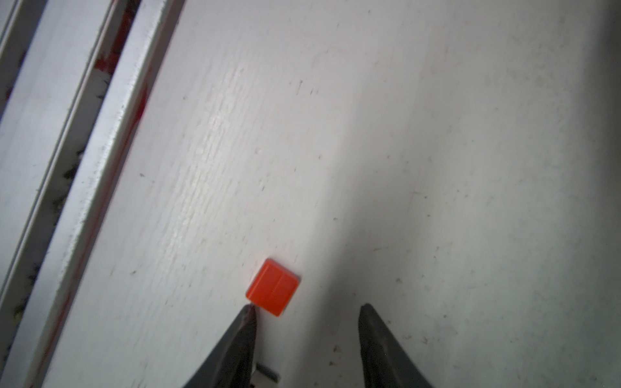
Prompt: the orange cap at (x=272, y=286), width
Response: I'd say 18mm.

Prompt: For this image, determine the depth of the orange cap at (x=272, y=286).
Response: Maybe 92mm.

